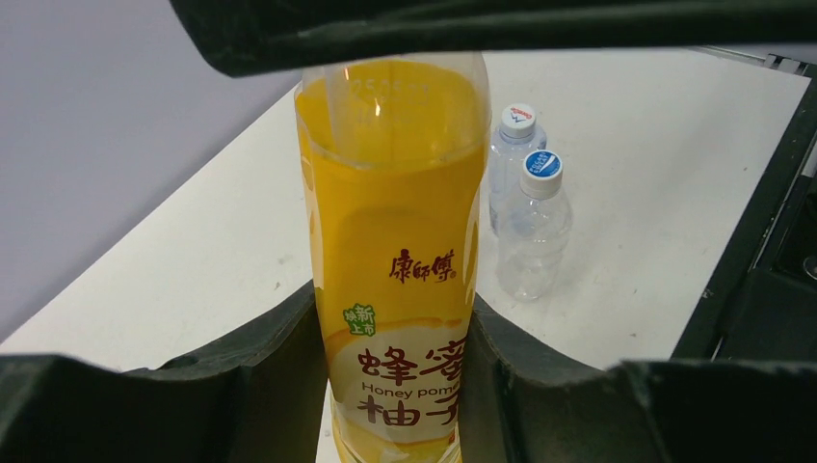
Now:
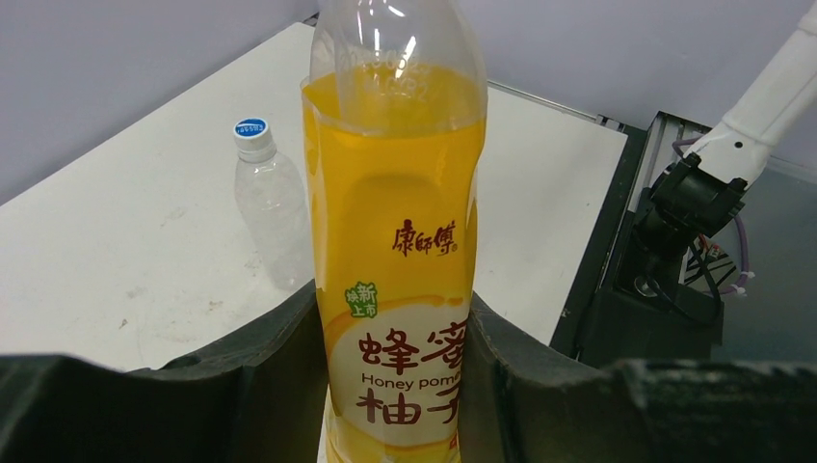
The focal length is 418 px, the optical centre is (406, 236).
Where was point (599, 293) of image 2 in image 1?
[753, 273]
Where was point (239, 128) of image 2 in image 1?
hidden
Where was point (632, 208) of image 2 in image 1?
[808, 172]
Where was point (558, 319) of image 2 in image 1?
[698, 300]
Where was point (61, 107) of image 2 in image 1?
[219, 97]
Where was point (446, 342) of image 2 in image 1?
moved
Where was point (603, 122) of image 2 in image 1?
[775, 64]
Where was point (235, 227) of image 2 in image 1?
hidden
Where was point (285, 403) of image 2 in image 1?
on the gripper
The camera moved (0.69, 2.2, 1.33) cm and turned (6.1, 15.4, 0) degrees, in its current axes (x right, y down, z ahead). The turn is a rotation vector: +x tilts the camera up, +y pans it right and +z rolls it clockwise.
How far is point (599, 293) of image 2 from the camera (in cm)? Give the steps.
In image 1: (753, 273)
Lens distortion: small
With the camera's turn undone = (753, 273) rotated by (-6.1, -15.4, 0) degrees = (598, 309)
Disparity in y = 309 − 293 = 16 px
Pixels from centre = 309 − 236 = 73 px
Depth = (focal length × move down − pixels from centre × move ahead) / disparity = (418 × 2.2 − 73 × 1.33) / 16 = (919.6 − 97.09) / 16 = 822.51 / 16 = 51.4 cm
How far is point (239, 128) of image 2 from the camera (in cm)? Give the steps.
In image 1: hidden, so can't triangulate
Estimated depth ≈ 33.8 cm
